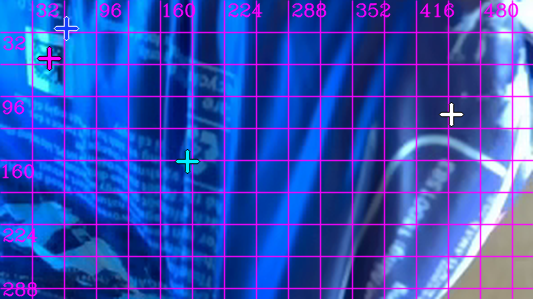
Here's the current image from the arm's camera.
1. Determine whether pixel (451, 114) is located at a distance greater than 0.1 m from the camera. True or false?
False
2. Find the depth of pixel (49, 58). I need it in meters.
About 0.088 m
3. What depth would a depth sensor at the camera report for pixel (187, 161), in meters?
About 0.074 m
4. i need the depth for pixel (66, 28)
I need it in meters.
About 0.084 m
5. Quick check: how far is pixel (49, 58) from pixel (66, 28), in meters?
About 0.006 m
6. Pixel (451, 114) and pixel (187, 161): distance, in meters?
About 0.032 m
